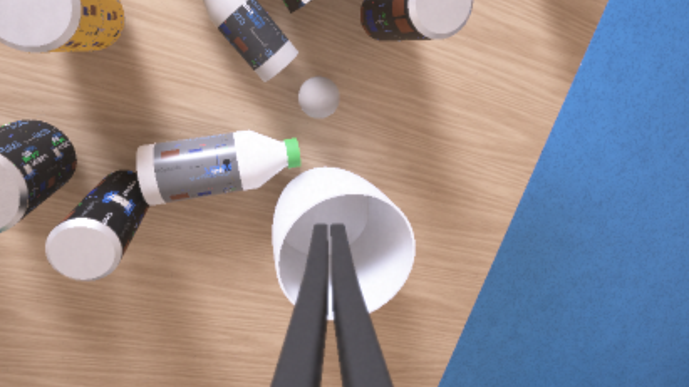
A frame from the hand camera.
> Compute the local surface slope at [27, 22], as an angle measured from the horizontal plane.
0°.
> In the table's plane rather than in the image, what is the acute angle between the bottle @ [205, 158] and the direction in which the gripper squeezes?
5°.
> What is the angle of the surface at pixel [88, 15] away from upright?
0°.
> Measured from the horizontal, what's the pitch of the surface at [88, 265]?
0°.
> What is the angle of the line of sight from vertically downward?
25°.
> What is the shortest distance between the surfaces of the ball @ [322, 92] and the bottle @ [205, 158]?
27 mm.
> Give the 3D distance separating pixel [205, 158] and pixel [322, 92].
129 mm.
